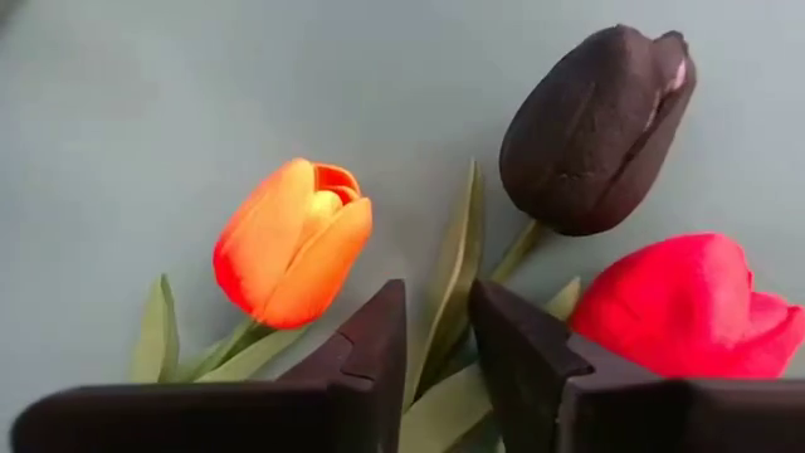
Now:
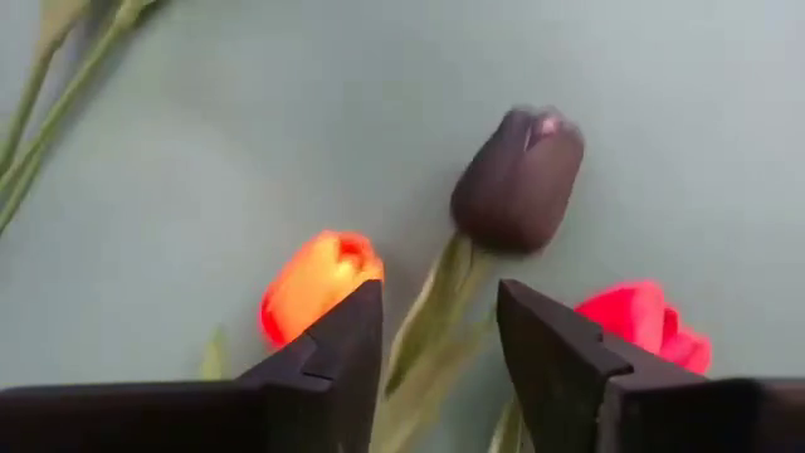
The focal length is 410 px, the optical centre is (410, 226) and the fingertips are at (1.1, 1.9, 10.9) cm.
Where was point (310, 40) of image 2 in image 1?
out of view
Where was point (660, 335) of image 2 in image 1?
[747, 299]
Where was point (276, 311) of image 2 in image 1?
[233, 252]
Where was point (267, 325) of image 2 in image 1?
[221, 269]
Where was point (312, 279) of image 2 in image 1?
[281, 214]
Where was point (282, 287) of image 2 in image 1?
[242, 222]
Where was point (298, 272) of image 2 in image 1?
[263, 206]
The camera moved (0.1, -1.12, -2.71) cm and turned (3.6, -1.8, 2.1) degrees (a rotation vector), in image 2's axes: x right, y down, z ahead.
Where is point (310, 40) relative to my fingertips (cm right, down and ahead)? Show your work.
Same point in image 1: out of view, so can't triangulate
Depth by eye ≈ 17.1 cm
Right of the camera = (x - centre x) × depth / focal length = (310 - 410) × 17.1 / 410 = -4.2 cm
Down from the camera = (y - centre y) × depth / focal length = (40 - 226) × 17.1 / 410 = -7.8 cm
Offset = (right, down, depth) - fingertips = (-4.2, -7.8, 17.1) - (1.1, 1.9, 10.9) = (-5.3, -9.7, 6.2) cm
Between the fingers? no
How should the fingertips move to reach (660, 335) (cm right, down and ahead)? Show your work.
Same point in image 1: (747, 299)
Lens distortion: small
Without the rotation = (747, 299) rotated by (-3.6, 1.8, -2.1) degrees = (777, 315)
Disparity in x = 777 - 660 = 117 px
Pixels from centre = 777 - 410 = 367 px
Depth = (focal length × move right - pixels from centre × move ahead) / disparity = (410 × 0.1 - 367 × (-2.71)) / 117 = (41 - (-994.57)) / 117 = 1035.57 / 117 = 8.9 cm
Right of the camera = (x - centre x) × depth / focal length = (660 - 410) × 8.9 / 410 = 5.4 cm
Down from the camera = (y - centre y) × depth / focal length = (335 - 226) × 8.9 / 410 = 2.4 cm
Offset = (right, down, depth) - fingertips = (5.4, 2.4, 8.9) - (1.1, 1.9, 10.9) = (4.3, 0.5, -2.0) cm
Between the fingers? maybe
